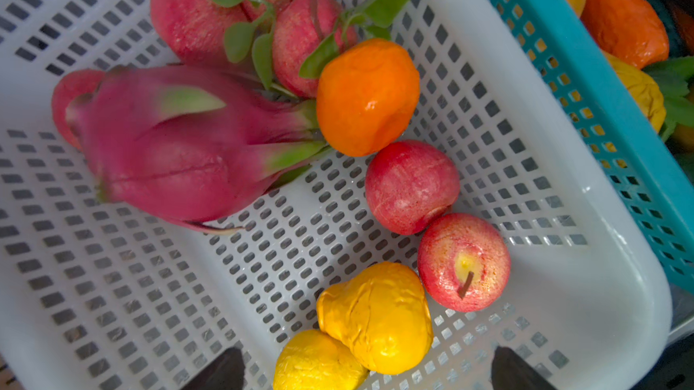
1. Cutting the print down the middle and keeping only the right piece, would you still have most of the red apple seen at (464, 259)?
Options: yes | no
yes
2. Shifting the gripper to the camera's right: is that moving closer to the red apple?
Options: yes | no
yes
